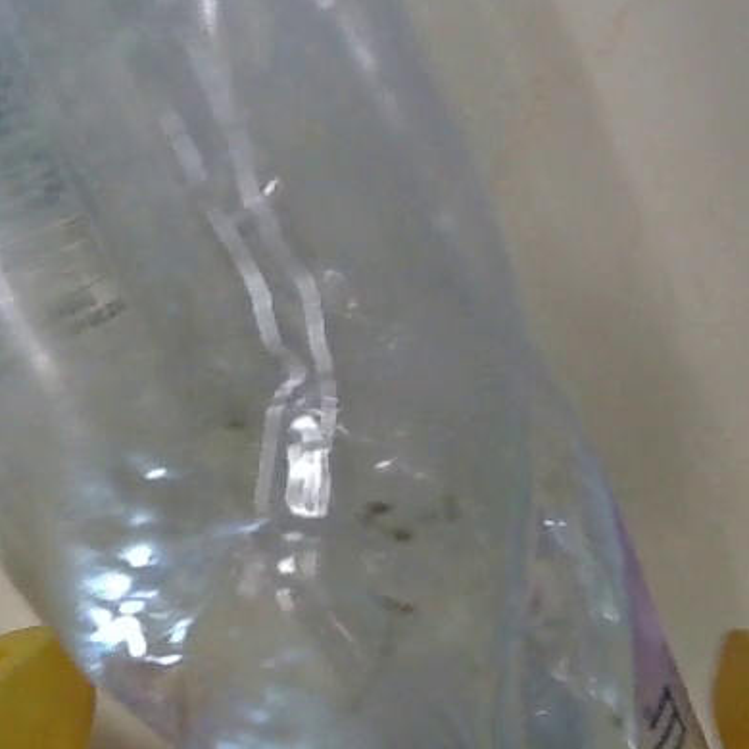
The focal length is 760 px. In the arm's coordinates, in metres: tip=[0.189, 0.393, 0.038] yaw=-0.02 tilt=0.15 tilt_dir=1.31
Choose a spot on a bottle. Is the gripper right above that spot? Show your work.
Bottle: at (139, 212)
Going straight down, the gripper lands at: (398, 567)
Error right in the image ≈ -0.034 m
Error up in the image ≈ 0.052 m
Image right, in the arm's axes = (cos(yaw), sin(yaw)) = (cos(-0.02), sin(-0.02)) = (1.000, -0.020)
Image up, in the arm's axes = (-sin(yaw), cos(yaw)) = (0.020, 1.000)
Move = error right × image right + error up × image up = -0.034 × (1.000, -0.020) + 0.052 × (0.020, 1.000) = (-0.033, 0.053) m
New position = tip + move = (0.189, 0.393) + (-0.033, 0.053) = (0.156, 0.446) m
Length of the move = √((-0.033)² + 0.053²) = 0.062 m
Lined up (within 0.02 m)? 0.062 ≥ 0.02, so no
